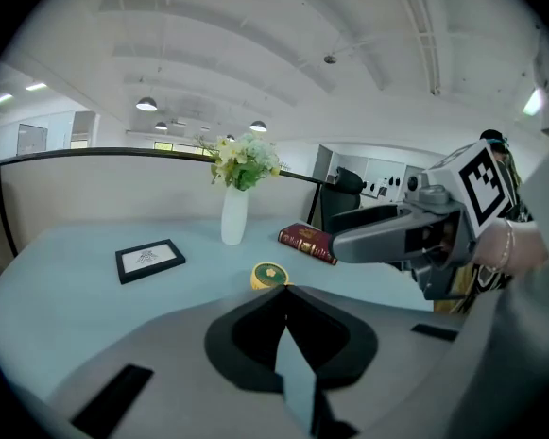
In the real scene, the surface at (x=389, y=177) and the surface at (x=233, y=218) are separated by 4.725 m, point to point.
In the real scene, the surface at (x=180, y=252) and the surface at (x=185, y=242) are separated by 0.074 m, point to point.
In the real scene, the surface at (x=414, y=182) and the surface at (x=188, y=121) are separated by 6.621 m, point to point.
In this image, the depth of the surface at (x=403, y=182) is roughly 3.071 m.
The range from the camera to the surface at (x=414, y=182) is 0.114 m.
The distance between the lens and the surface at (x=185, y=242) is 0.388 m.
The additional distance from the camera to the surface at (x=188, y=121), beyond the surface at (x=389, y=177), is 1.011 m.
